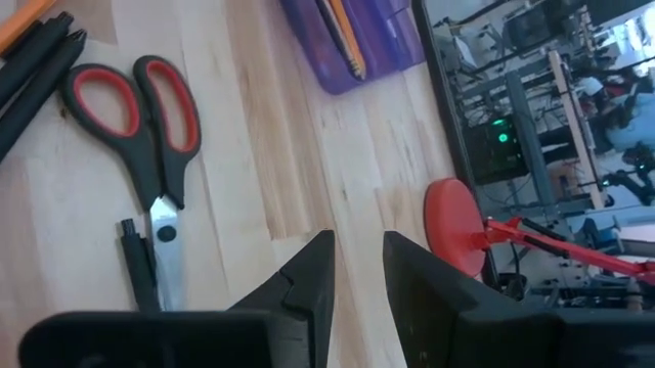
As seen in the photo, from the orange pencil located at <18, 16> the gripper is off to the right.
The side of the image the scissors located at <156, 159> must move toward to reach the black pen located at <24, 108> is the left.
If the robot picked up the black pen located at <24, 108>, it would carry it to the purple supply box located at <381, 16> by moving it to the right in the frame.
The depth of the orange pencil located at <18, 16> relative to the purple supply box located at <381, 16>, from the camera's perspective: closer.
